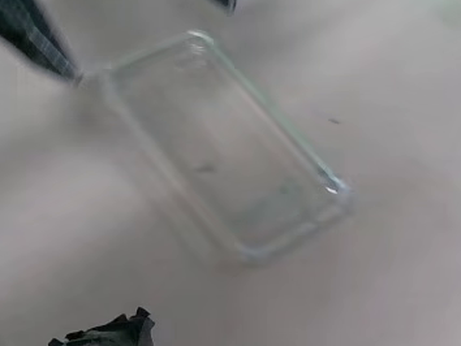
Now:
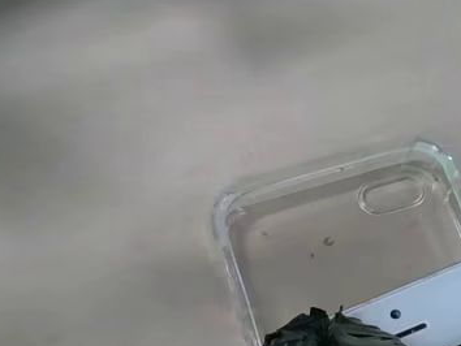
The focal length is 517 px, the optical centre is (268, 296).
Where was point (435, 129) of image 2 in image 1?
[192, 33]
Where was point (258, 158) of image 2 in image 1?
[111, 57]
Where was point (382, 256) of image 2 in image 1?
[181, 87]
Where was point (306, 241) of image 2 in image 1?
[144, 87]
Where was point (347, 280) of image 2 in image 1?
[168, 98]
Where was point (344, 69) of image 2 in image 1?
[142, 15]
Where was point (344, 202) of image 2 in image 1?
[158, 69]
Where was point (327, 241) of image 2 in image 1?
[154, 85]
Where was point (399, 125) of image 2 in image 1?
[175, 34]
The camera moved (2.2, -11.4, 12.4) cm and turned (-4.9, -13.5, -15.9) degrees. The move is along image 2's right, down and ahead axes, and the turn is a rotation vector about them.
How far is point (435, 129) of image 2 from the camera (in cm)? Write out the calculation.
In image 1: (192, 33)
Lens distortion: small
With the camera's turn undone = (192, 33) rotated by (4.9, 13.5, 15.9) degrees = (398, -22)
Parallax in y = -22 − 129 = -151 px
Pixels from centre = -22 − 296 = -318 px
Depth = (focal length × move down − pixels from centre × move ahead) ÷ parallax = (517 × (-11.4) − (-318) × 12.4) ÷ (-151) = (-5893.8 − (-3943.2)) ÷ (-151) = -1950.6 ÷ (-151) = 12.9 cm
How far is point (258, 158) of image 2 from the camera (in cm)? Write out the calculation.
In image 1: (111, 57)
Lens distortion: small
With the camera's turn undone = (111, 57) rotated by (4.9, 13.5, 15.9) degrees = (310, -9)
Parallax in y = -9 − 158 = -167 px
Pixels from centre = -9 − 296 = -305 px
Depth = (focal length × move down − pixels from centre × move ahead) ÷ parallax = (517 × (-11.4) − (-305) × 12.4) ÷ (-167) = (-5893.8 − (-3782)) ÷ (-167) = -2111.8 ÷ (-167) = 12.6 cm
